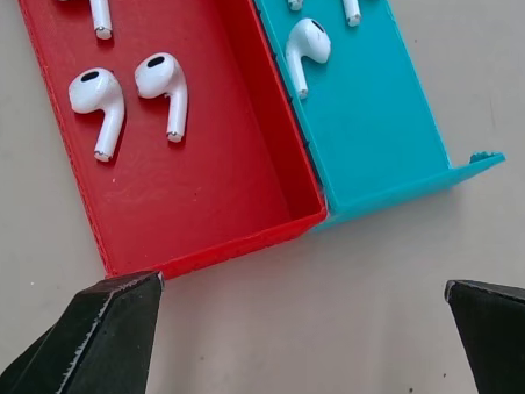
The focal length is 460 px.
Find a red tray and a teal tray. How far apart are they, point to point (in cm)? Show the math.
Red tray: at (206, 200), depth ≈ 16.2 cm
Teal tray: at (376, 148), depth ≈ 17.9 cm
Offset in the image plane ≈ 6.8 cm
Depth offset = 17.9 - 16.2 = 1.7 cm
Distance = √(offset in the image plane² + depth offset²) = √(6.8² + 1.7²) = 7.0 cm
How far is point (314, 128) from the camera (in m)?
0.177
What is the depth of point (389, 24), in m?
0.193
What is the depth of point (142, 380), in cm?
8.8
